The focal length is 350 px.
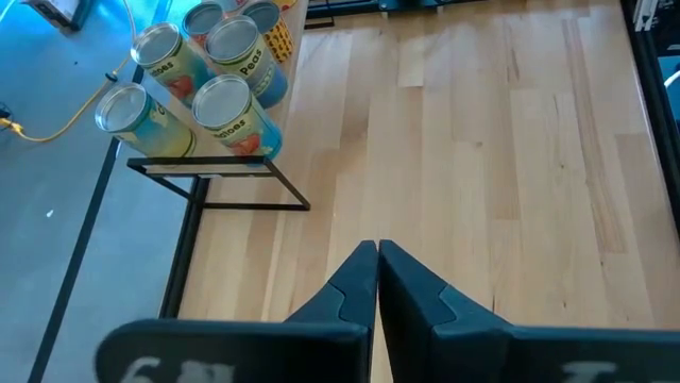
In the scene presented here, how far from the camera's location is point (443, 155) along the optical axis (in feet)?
1.822

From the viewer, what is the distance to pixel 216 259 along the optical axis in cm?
57.8

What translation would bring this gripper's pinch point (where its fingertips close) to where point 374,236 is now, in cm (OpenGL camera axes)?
(3.9, -4.5, -42.3)

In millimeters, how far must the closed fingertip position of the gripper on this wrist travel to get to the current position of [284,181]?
370

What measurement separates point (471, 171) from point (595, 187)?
0.560 ft

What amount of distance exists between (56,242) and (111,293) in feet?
1.581

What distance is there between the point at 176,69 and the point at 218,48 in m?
0.073

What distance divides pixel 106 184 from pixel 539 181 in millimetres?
2008

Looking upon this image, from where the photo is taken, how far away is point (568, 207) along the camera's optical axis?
0.486 meters

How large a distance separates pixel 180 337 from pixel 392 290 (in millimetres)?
57

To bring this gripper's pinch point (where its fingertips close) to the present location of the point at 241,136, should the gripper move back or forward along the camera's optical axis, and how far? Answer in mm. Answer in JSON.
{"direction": "forward", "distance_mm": 276}

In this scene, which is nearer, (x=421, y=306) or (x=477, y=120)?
(x=421, y=306)

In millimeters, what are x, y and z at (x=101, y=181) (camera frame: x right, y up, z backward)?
(-1287, 73, -1817)

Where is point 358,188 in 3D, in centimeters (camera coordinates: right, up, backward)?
(2.6, 1.0, -56.8)

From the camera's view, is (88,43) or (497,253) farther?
(88,43)

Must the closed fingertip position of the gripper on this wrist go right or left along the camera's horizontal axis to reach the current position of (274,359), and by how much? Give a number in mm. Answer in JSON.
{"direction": "left", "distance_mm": 17}

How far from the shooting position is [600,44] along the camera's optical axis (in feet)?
1.864

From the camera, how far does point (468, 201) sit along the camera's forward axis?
52.0 cm

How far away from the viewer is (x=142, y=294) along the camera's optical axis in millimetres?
1525

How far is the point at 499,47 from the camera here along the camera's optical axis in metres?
0.607

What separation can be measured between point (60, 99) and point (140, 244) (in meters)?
1.270

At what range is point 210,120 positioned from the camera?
0.369 m

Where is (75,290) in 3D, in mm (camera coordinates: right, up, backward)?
(-1260, -452, -1606)

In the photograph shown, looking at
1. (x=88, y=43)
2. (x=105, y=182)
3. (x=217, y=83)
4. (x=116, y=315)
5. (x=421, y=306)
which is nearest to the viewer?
(x=421, y=306)

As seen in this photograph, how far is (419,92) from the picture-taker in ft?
1.998

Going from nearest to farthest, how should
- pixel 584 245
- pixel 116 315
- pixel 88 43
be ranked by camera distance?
pixel 584 245, pixel 116 315, pixel 88 43

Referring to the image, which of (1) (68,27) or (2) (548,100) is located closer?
(2) (548,100)
